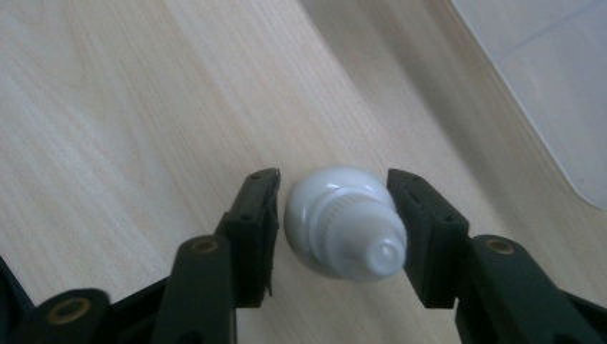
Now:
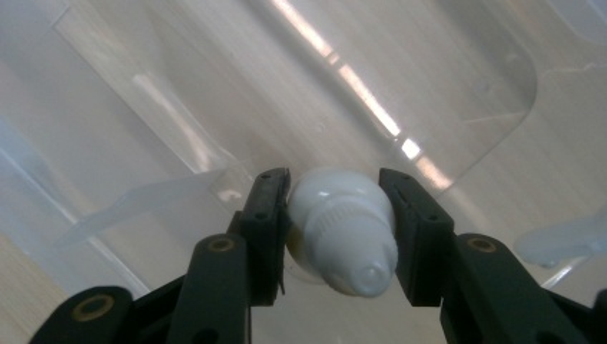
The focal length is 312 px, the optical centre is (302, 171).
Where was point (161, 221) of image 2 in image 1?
[425, 95]
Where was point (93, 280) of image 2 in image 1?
[316, 162]
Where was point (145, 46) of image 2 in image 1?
out of view
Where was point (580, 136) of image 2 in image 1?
out of view
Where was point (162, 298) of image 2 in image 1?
on the gripper
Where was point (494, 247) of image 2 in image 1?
on the gripper
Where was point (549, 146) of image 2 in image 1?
out of view
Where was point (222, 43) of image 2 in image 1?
out of view
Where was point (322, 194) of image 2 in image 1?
moved
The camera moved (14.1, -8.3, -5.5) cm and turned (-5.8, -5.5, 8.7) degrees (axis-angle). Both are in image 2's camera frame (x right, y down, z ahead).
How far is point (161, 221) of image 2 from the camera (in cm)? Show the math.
In image 1: (425, 95)
Lens distortion: small
Without the rotation = (425, 95) rotated by (5.8, 5.5, -8.7) degrees = (449, 35)
Parallax in x = 449 - 161 = 288 px
Pixels from centre = 449 - 302 = 147 px
Depth = (focal length * move right - pixels from centre * move ahead) / parallax = (312 * 14.1 - 147 * (-5.5)) / 288 = (4399.2 - (-808.5)) / 288 = 5207.7 / 288 = 18.1 cm
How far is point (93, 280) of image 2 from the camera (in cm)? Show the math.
In image 1: (316, 162)
Lens distortion: small
Without the rotation = (316, 162) rotated by (5.8, 5.5, -8.7) degrees = (342, 126)
Parallax in x = 342 - 93 = 249 px
Pixels from centre = 342 - 302 = 40 px
Depth = (focal length * move right - pixels from centre * move ahead) / parallax = (312 * 14.1 - 40 * (-5.5)) / 249 = (4399.2 - (-220)) / 249 = 4619.2 / 249 = 18.6 cm
